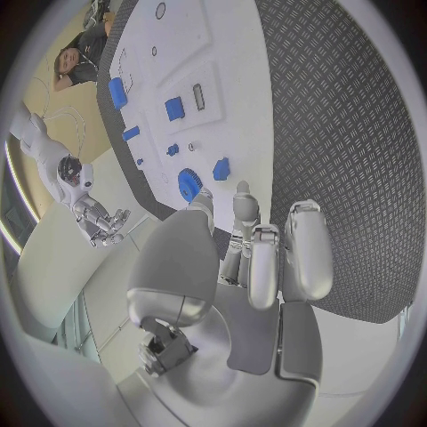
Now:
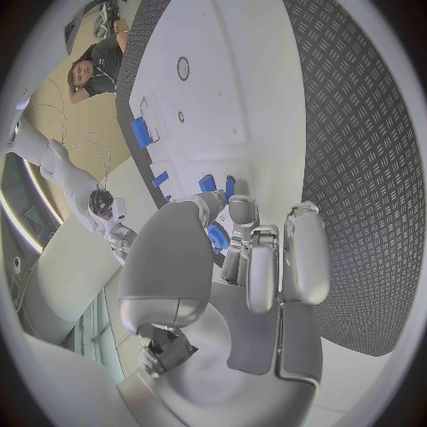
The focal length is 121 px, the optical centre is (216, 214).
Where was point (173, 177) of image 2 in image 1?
[145, 131]
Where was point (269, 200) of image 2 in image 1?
[239, 99]
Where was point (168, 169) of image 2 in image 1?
[140, 123]
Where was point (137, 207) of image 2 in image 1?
[115, 201]
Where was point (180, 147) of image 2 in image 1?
[151, 89]
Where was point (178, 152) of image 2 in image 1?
[150, 96]
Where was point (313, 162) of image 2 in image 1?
[276, 46]
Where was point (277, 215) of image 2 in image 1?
[250, 116]
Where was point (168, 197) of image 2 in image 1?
[140, 161]
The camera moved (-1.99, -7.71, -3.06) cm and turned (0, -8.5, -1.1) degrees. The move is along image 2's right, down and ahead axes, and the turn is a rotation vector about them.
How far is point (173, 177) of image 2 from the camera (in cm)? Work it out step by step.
Match in image 1: (145, 131)
Lens distortion: too large to triangulate
Estimated depth ≈ 25.2 cm
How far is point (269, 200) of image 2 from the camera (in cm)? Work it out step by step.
Match in image 1: (239, 99)
Lens distortion: too large to triangulate
Estimated depth ≈ 12.3 cm
